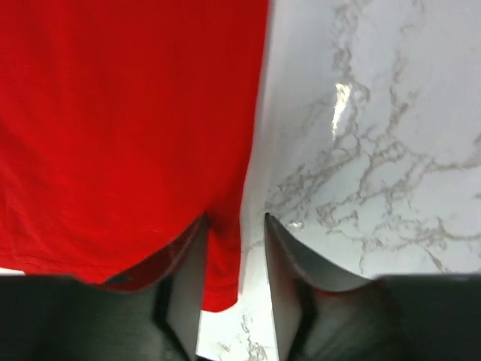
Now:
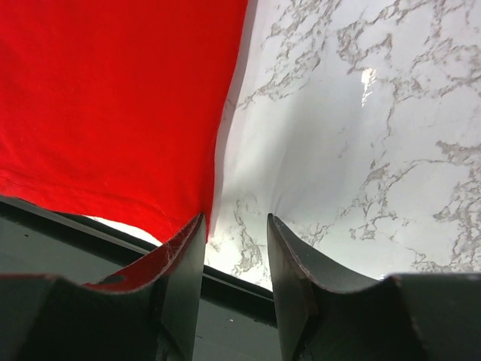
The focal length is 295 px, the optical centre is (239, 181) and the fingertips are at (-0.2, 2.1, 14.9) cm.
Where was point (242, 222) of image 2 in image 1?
[247, 331]
